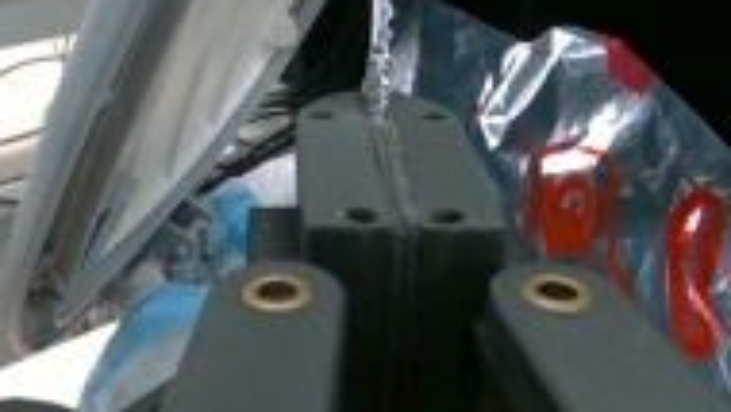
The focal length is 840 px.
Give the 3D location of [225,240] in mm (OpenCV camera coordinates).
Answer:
(-43, 10, 253)

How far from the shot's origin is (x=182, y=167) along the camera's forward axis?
245 millimetres

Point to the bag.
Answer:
[655,236]

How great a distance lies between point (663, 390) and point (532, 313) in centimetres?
1.4

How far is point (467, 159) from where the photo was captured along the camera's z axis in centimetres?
10.5

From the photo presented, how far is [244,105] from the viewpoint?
0.282m

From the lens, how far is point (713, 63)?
1.225 metres

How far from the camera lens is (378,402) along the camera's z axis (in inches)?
3.66

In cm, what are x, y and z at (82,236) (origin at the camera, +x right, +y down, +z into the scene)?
(-5.2, 0.6, 14.9)

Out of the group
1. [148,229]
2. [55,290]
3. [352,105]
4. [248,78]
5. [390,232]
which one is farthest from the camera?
[248,78]

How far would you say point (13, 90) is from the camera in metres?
2.240

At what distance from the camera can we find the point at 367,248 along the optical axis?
89 mm

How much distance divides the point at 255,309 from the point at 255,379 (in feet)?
0.034

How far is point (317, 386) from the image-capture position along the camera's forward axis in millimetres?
66

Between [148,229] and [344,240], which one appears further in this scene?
[148,229]

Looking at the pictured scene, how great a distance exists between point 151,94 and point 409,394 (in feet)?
0.213

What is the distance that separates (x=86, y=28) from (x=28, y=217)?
0.037 meters

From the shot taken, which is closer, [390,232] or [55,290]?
[390,232]
